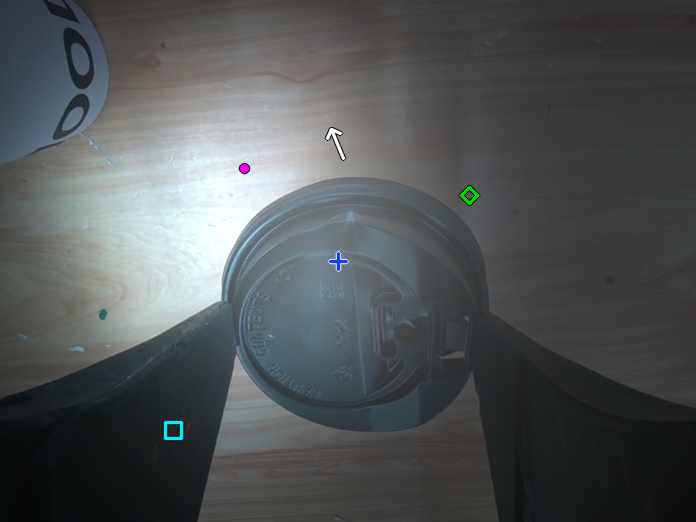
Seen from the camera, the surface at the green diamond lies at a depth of 19.5 cm.
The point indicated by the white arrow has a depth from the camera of 19.0 cm.
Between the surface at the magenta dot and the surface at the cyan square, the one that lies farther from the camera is the surface at the magenta dot.
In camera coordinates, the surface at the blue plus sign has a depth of 13.4 cm.
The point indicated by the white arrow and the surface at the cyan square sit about 12.8 cm from each other.
